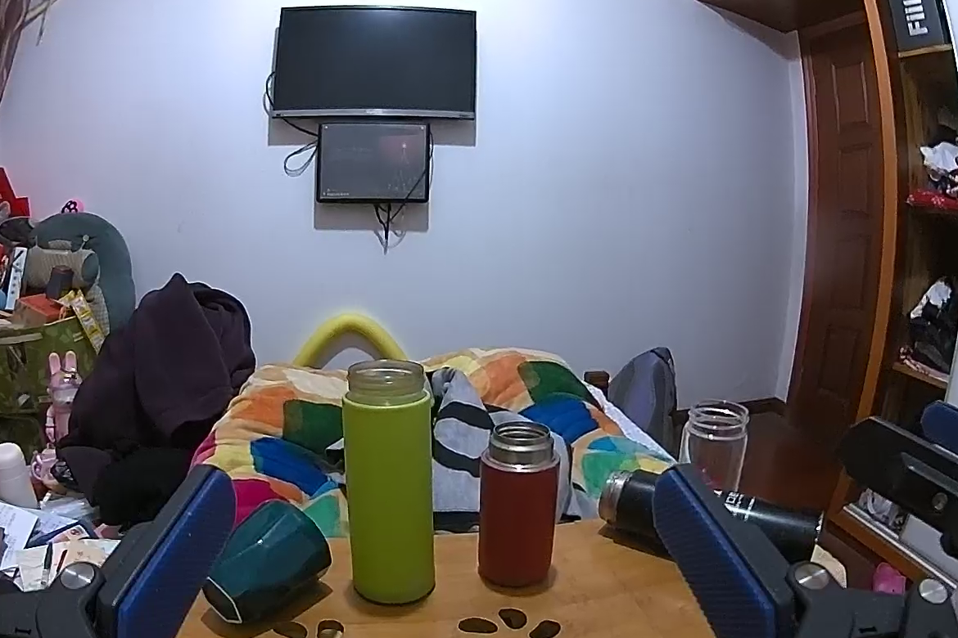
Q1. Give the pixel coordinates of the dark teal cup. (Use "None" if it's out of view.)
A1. (266,560)

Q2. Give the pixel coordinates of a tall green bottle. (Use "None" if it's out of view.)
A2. (389,493)

